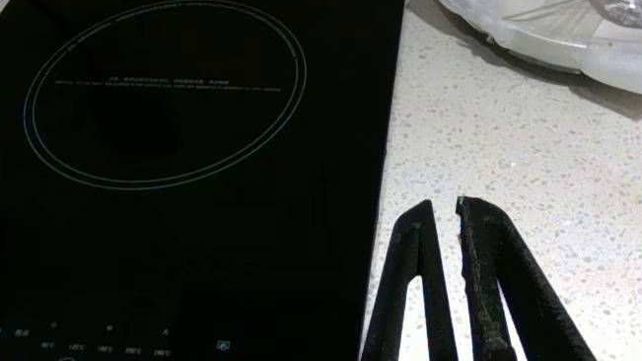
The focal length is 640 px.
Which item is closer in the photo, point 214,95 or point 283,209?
point 283,209

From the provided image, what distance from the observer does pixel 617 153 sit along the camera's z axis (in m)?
0.380

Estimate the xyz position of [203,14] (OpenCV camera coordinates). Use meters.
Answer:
(-0.087, -0.125, 0.508)

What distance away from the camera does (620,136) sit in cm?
38.8

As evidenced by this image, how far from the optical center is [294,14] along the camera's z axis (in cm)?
49.6

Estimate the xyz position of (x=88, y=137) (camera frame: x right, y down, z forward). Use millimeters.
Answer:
(-148, -26, 434)

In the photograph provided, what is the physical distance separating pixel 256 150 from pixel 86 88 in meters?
0.139

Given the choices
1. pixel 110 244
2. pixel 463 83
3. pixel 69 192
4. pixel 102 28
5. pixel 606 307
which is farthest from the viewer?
pixel 102 28

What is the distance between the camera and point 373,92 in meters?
0.432

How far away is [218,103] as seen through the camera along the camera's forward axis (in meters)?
0.441

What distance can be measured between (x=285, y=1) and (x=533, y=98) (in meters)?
0.206

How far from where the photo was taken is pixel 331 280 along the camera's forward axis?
0.341 meters

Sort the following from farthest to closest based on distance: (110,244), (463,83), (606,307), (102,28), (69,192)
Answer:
1. (102,28)
2. (463,83)
3. (69,192)
4. (110,244)
5. (606,307)

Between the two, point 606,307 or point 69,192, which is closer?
point 606,307

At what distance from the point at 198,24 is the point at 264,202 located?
0.184m

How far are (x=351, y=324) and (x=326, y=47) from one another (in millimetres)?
222

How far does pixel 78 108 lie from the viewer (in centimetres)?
45.2

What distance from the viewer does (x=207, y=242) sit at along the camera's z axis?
0.367 meters

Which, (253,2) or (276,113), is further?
(253,2)

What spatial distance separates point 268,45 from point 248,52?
16mm

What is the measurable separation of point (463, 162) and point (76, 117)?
25.6 cm

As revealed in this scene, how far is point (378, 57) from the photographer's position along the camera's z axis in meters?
0.454

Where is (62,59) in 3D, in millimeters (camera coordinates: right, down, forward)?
(-183, -85, 490)
